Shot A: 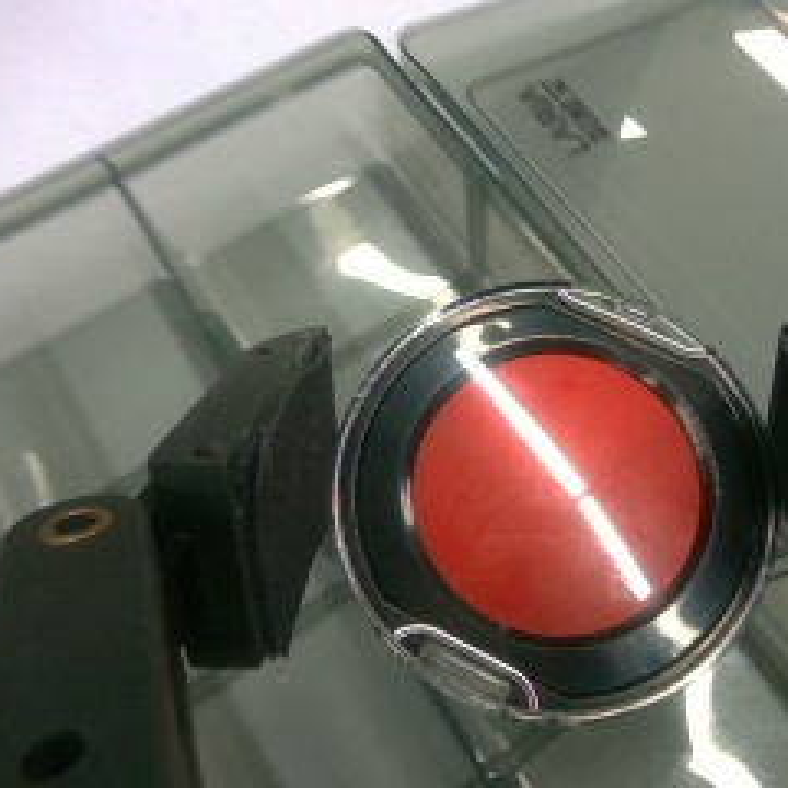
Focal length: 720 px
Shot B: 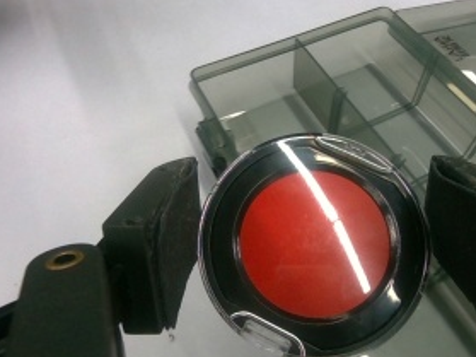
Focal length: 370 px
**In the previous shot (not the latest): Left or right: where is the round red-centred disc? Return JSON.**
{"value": "right"}

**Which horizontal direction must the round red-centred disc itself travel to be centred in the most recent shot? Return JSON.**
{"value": "left"}

